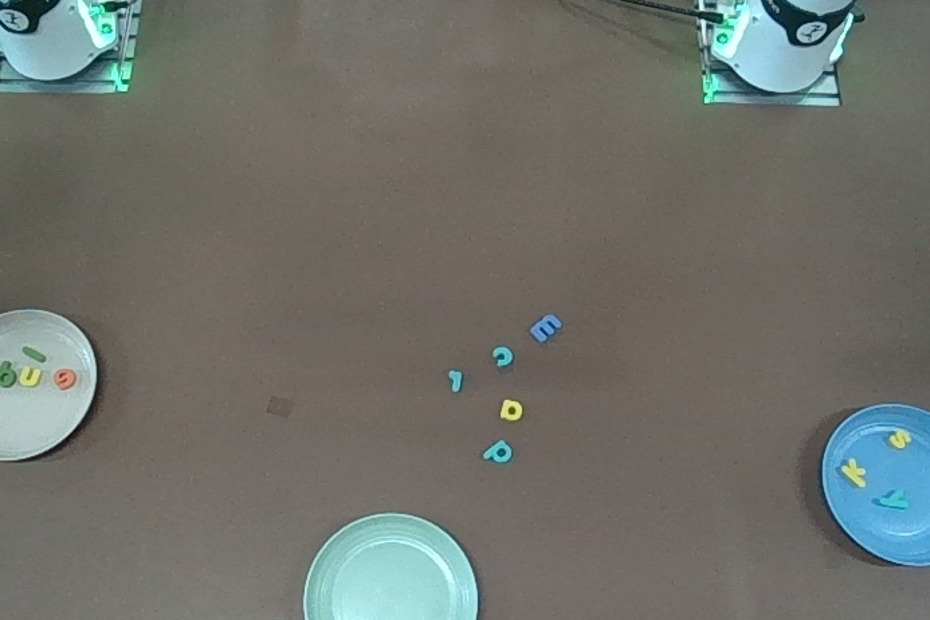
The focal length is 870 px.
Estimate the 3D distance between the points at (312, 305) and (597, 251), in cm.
39.2
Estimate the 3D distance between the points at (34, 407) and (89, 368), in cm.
8.3
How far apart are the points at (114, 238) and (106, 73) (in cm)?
28.0
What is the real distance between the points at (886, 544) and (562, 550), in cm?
38.5
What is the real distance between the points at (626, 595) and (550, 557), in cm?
9.7
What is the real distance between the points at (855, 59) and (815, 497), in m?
0.665
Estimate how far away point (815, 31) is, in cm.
116.4
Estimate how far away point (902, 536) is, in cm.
105.0
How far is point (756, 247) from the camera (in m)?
1.177
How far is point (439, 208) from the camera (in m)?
1.202
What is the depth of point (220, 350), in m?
1.138
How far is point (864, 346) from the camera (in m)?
1.138
